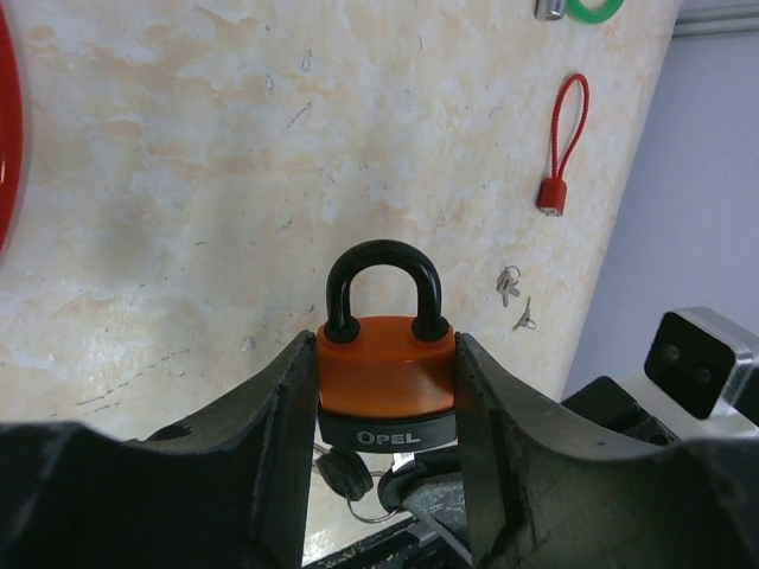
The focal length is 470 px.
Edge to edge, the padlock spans 1.6 inches.
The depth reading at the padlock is 5.0 inches.
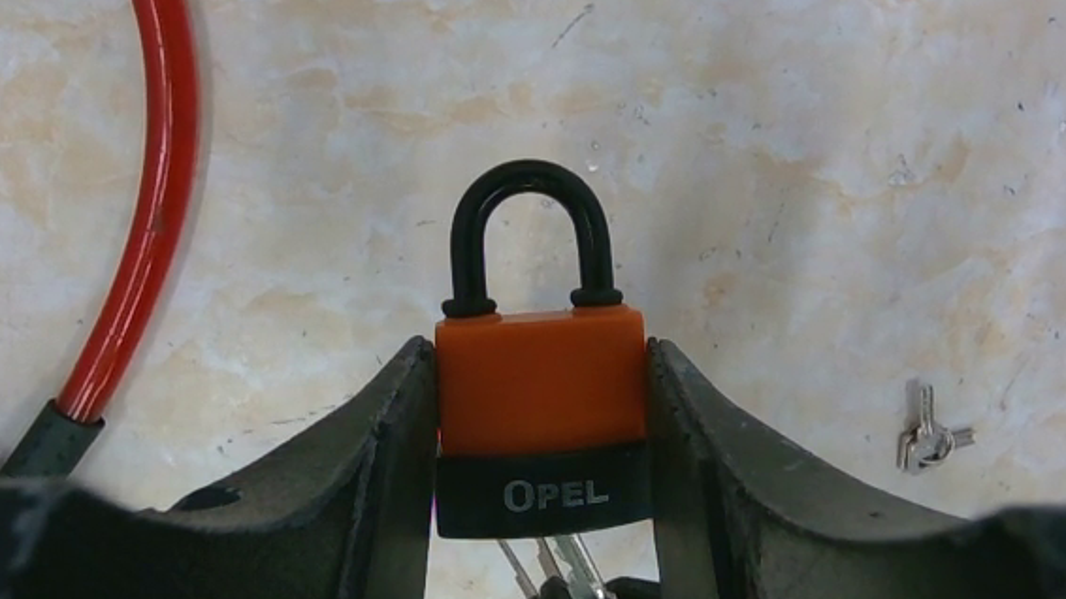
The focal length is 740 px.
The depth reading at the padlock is 5.5 inches.
